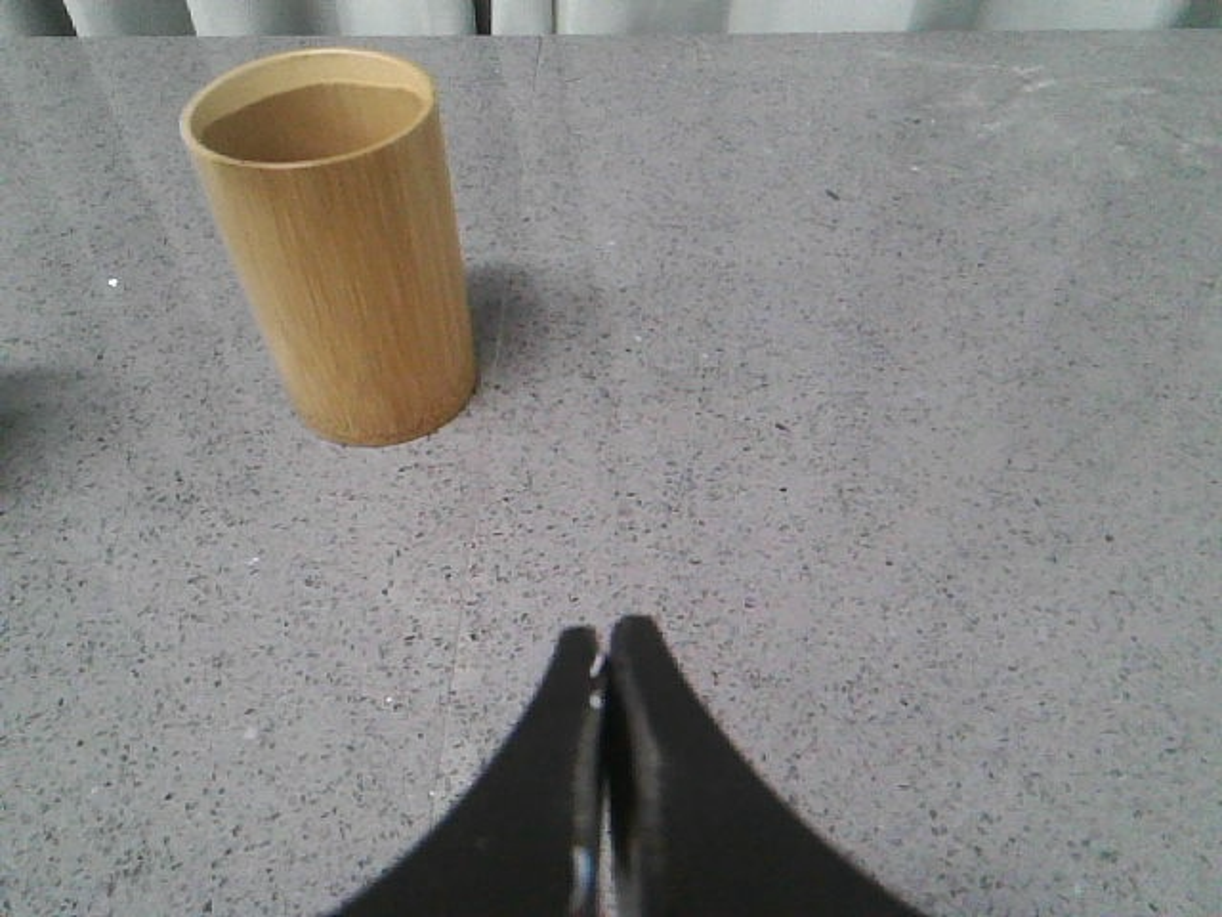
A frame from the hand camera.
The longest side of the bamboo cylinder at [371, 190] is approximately 14.7 centimeters.
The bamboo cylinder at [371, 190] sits 30.1 centimeters from the camera.
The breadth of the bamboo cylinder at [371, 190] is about 7.7 centimeters.
